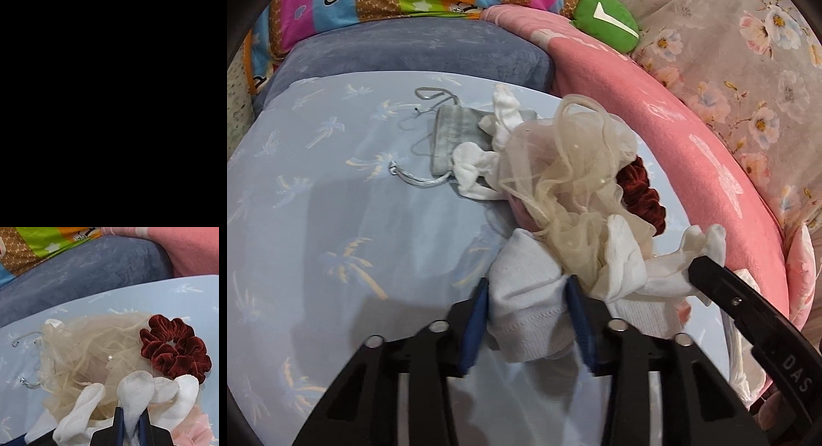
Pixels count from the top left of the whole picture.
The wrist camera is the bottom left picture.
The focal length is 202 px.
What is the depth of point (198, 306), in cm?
28.9
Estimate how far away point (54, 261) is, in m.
0.725
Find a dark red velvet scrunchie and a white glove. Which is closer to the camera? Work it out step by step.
Dark red velvet scrunchie: at (176, 349), depth ~ 20.1 cm
White glove: at (135, 394), depth ~ 12.5 cm
Depths: 12.5 < 20.1
Closer to the camera: white glove
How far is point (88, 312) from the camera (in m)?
0.348
